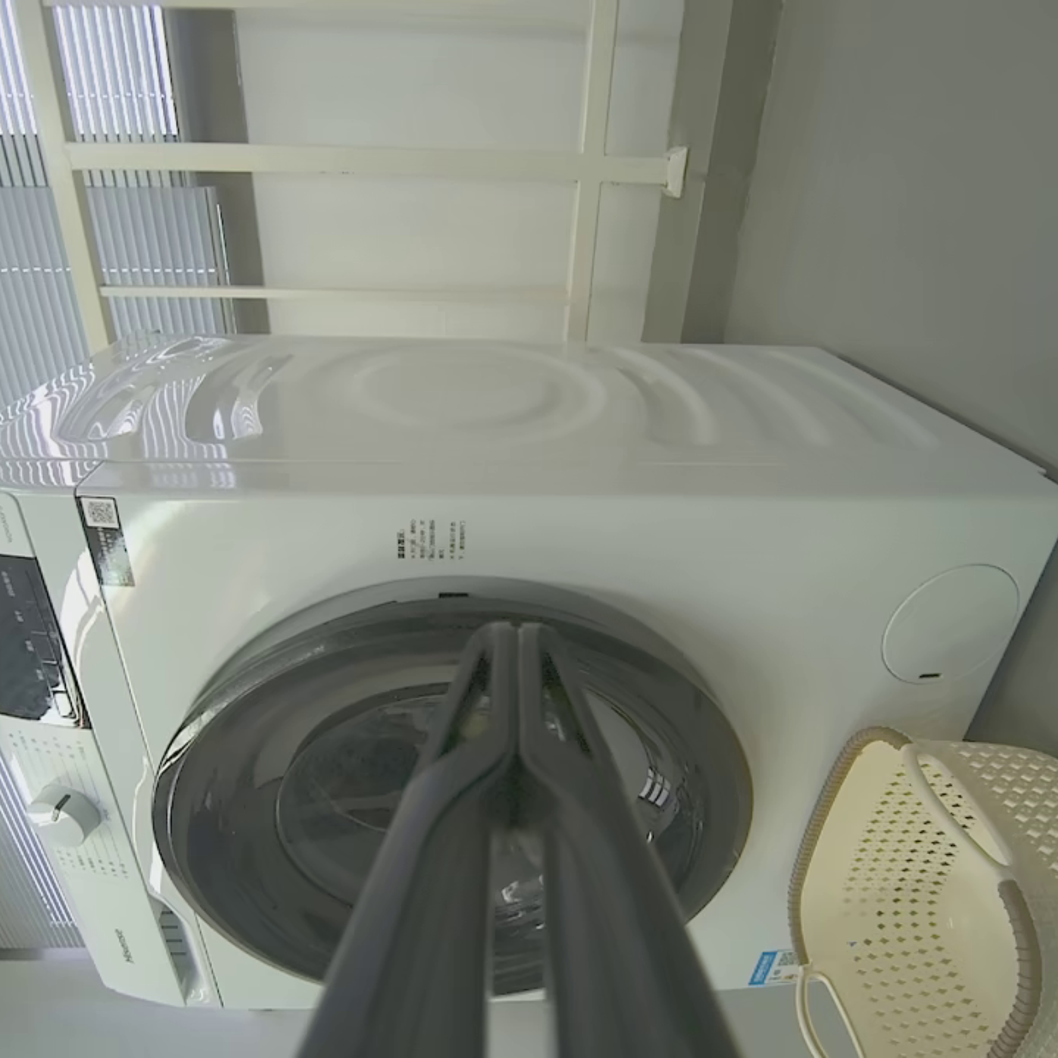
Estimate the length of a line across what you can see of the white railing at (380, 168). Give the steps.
Real size: about 89.2 cm
Edges: (46, 175), (685, 163)
Size in pixels = sqrt((685 - 46)^2 + (175 - 163)^2) = 639 px
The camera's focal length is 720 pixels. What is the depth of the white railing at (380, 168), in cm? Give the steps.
Distance = focal length * real size / size in pixels = 720 * 89.2 / 639 = 100.5 cm
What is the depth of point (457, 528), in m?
0.46
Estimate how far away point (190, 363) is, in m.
0.64
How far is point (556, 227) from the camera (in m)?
1.11
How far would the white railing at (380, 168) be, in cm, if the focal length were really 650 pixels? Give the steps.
Distance = focal length * real size / size in pixels = 650 * 89.2 / 639 = 90.7 cm
